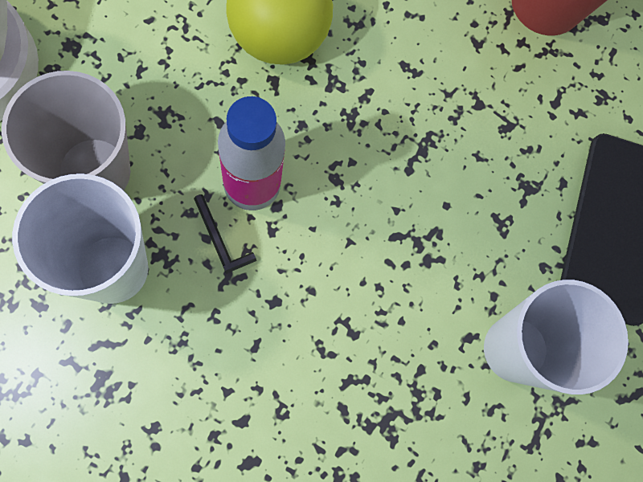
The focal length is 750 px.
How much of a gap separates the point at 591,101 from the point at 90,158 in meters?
0.40

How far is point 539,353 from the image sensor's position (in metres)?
0.56

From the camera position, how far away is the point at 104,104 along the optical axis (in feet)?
1.66

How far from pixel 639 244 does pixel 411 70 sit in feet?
0.74

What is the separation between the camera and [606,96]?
2.021 ft

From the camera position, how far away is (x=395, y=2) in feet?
2.03

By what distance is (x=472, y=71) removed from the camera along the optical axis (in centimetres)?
61.0

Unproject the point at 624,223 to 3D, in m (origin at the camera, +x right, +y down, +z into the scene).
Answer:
(0.237, -0.014, 0.584)

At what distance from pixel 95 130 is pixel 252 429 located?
0.811ft

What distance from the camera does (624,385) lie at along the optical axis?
564mm

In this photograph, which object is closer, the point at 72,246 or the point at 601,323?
the point at 601,323

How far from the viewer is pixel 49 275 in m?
0.47

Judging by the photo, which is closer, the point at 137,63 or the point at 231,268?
the point at 231,268

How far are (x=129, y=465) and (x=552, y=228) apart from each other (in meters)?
0.36

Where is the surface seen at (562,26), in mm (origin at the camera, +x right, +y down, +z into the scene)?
(195, -174, 603)

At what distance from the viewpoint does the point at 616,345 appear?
47.1cm

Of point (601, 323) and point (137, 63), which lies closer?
point (601, 323)
